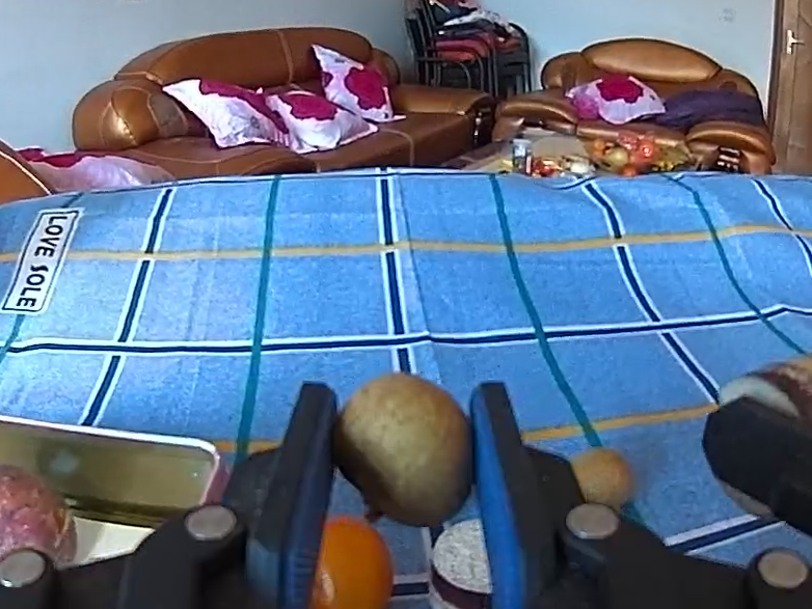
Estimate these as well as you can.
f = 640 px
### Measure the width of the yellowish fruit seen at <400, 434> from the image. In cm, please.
Roughly 2.3cm

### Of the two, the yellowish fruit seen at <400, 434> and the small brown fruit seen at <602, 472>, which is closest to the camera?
The yellowish fruit

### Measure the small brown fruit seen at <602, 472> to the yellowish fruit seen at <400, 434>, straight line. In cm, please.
Roughly 15.1cm

